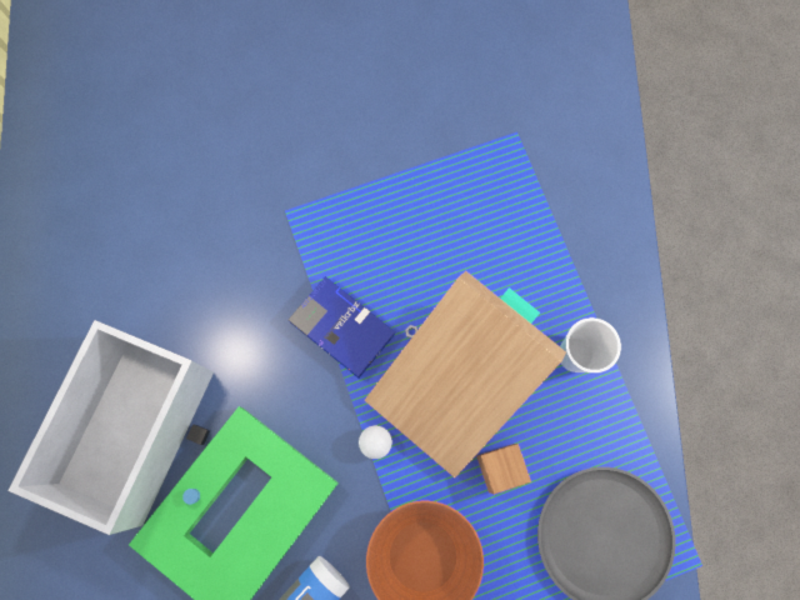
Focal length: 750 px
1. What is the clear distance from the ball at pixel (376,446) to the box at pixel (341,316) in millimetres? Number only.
67
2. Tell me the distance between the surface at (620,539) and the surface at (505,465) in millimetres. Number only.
187
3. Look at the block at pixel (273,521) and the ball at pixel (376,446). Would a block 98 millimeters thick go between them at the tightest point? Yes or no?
No.
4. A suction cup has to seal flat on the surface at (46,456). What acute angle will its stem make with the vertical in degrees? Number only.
90
